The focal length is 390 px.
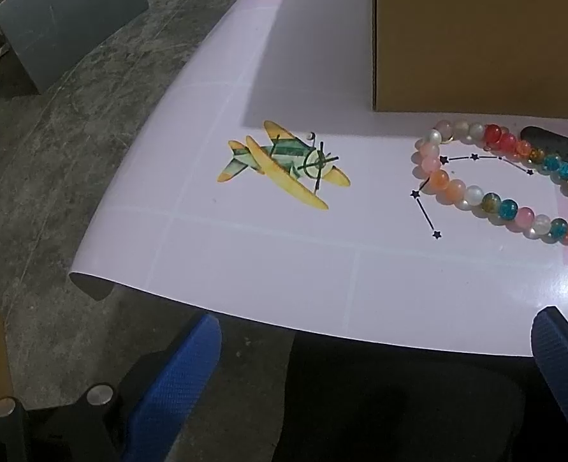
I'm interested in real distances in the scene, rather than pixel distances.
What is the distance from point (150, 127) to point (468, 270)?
0.685ft

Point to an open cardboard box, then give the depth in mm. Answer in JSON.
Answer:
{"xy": [553, 23], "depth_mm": 133}

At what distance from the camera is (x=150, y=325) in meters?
0.704

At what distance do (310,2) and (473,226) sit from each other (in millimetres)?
232

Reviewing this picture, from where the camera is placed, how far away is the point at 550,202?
0.165m

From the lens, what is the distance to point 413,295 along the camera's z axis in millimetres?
160

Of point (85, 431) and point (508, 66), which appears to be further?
point (508, 66)

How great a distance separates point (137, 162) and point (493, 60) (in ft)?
0.694

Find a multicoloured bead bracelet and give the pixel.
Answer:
(509, 183)

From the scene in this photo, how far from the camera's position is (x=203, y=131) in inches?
9.02

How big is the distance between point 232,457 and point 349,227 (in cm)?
57.6

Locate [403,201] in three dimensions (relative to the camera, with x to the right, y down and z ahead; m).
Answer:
(0.057, -0.014, 0.182)

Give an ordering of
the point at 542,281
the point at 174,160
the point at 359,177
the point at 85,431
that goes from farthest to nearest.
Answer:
1. the point at 174,160
2. the point at 359,177
3. the point at 542,281
4. the point at 85,431

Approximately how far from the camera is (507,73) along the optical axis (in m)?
0.168

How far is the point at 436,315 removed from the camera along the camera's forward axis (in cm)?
15.3

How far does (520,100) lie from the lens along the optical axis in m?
0.183

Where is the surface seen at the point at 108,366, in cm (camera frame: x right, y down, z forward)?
(-35.3, 25.9, 67.7)

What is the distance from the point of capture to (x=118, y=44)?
122.0 cm
